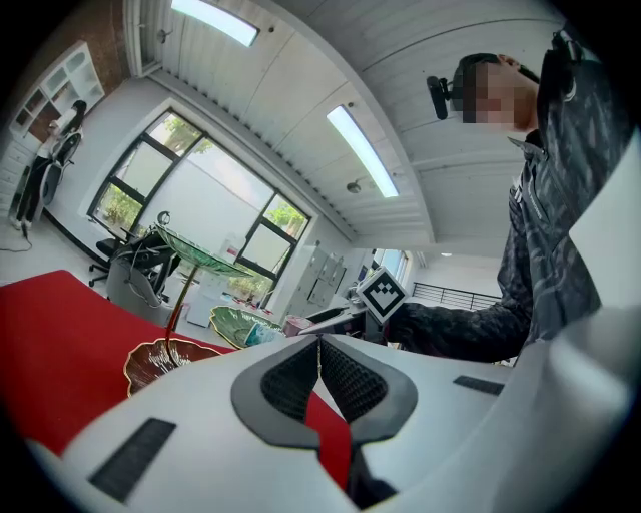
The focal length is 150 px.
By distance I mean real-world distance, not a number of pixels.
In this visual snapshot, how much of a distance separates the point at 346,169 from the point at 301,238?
63.10 inches

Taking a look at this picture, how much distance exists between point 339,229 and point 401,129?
7.911 feet

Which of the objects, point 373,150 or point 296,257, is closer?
point 373,150

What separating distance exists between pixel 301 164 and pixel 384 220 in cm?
187.0

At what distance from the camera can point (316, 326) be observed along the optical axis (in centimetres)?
24.2

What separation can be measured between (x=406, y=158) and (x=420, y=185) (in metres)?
0.440

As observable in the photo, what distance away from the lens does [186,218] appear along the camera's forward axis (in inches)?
75.90

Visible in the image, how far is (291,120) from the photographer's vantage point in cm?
160.9

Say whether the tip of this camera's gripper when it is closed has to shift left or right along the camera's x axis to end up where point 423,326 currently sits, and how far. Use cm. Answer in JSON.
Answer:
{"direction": "right", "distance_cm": 16.9}

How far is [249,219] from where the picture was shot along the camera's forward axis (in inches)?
101.58

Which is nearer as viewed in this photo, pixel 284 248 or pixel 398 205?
pixel 398 205

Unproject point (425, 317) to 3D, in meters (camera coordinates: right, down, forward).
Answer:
(0.185, 0.103, 0.224)

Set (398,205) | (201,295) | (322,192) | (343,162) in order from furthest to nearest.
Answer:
(322,192) > (398,205) > (343,162) > (201,295)

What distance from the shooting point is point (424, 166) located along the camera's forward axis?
1454 millimetres

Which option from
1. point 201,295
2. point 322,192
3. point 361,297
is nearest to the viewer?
point 361,297

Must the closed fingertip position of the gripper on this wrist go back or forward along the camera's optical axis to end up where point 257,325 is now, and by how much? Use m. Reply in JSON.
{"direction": "forward", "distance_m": 0.124}

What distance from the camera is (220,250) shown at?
180.1 cm

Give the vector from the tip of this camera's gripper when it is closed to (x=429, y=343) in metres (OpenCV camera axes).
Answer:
(0.180, 0.092, 0.096)

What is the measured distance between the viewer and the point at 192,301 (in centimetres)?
158.4

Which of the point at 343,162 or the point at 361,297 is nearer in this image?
the point at 361,297

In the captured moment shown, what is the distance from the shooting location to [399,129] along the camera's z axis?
1203mm

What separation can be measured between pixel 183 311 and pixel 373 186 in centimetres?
322.7

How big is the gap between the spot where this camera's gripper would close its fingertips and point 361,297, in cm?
13.0

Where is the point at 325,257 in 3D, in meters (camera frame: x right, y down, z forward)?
(0.106, -0.021, 2.758)

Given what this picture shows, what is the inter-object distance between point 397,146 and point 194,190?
290.2 centimetres

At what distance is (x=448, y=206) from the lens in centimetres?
175.1

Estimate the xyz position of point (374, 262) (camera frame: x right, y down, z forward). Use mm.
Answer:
(1762, 124, 4702)
